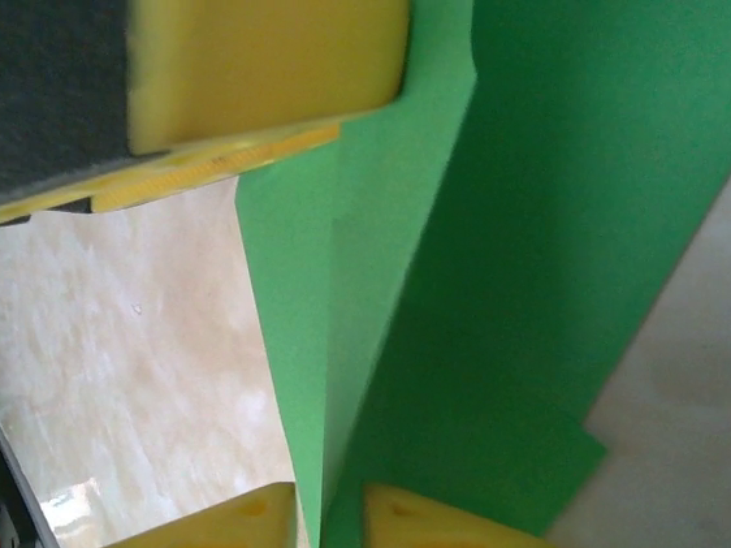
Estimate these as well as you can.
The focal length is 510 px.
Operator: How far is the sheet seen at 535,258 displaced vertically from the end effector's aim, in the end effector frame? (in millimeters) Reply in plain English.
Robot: Estimate: 45 mm up.
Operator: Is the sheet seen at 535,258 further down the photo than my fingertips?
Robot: No.
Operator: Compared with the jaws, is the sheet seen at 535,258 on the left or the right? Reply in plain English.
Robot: The answer is right.
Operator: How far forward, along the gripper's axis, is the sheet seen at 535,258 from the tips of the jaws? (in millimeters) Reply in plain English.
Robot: Approximately 8 mm.
